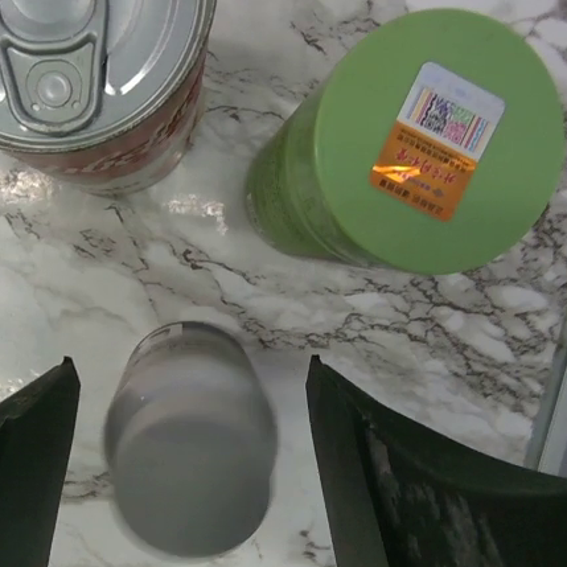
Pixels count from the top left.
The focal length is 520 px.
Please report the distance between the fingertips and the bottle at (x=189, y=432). About 3.5 cm
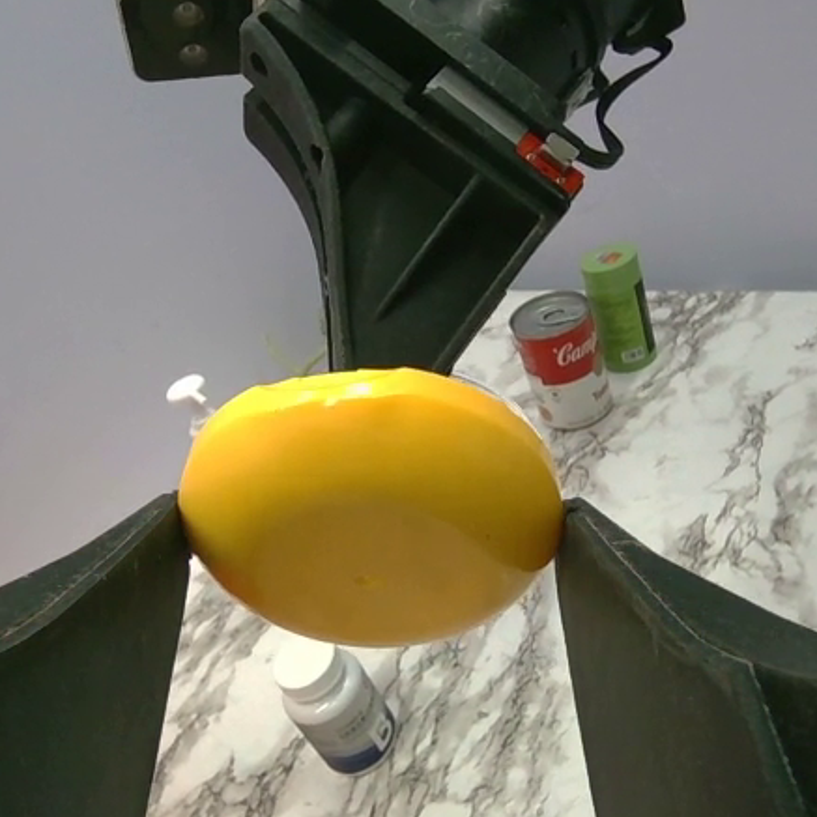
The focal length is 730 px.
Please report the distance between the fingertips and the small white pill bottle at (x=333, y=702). About 29.9 cm
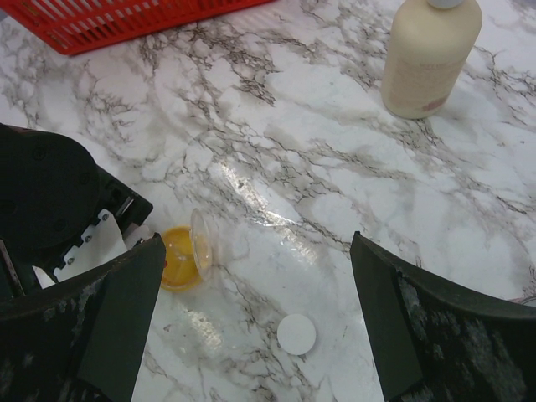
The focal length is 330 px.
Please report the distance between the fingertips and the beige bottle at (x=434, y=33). About 26.5 cm
